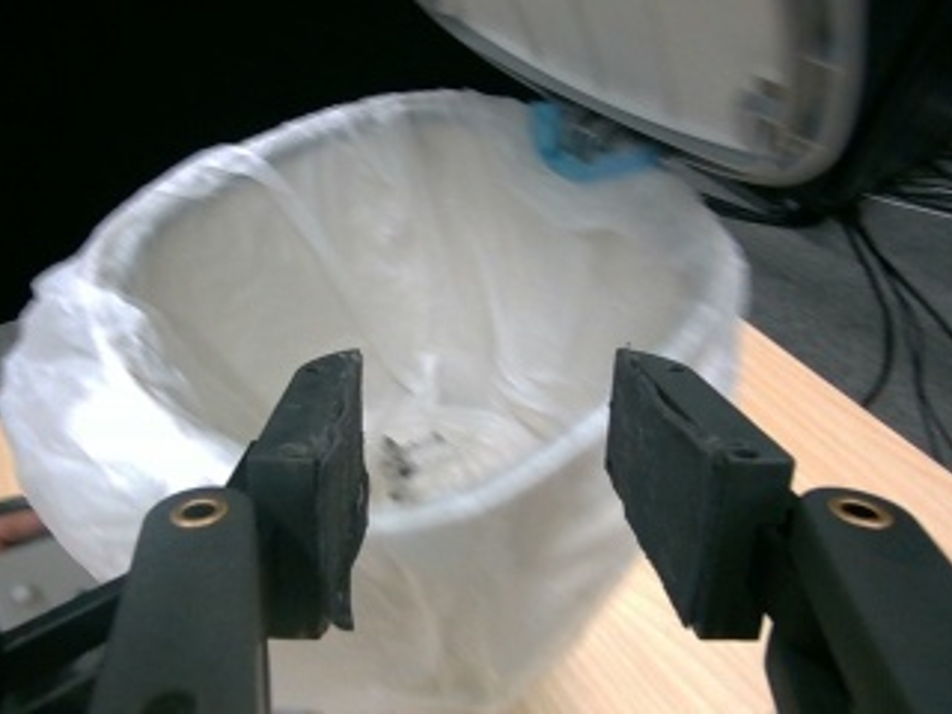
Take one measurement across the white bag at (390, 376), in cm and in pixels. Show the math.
Physical size ≈ 22.1 cm
Edge pixels: (141, 193), (634, 557)
Size in the image = √((634 − 141)² + (557 − 193)²) = 613 px
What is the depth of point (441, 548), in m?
0.16
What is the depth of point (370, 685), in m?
0.23
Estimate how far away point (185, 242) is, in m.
0.26
